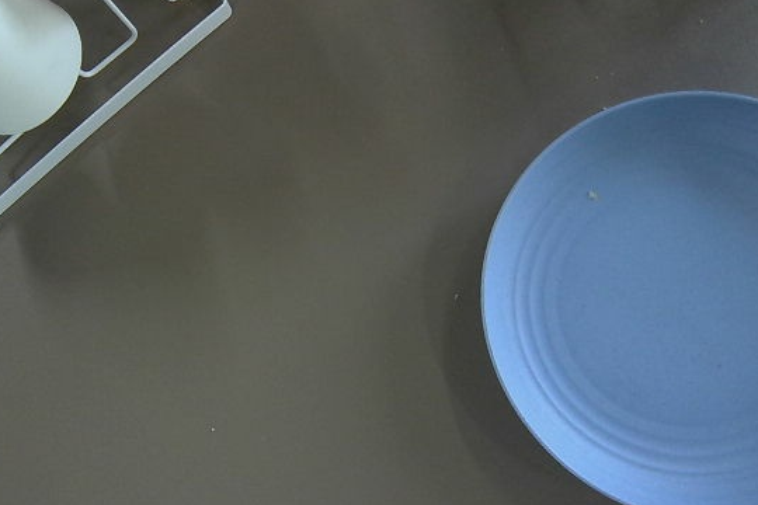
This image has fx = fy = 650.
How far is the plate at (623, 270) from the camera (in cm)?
34.1
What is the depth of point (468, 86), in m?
0.394
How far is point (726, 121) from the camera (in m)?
0.354
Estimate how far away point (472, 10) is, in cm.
39.9
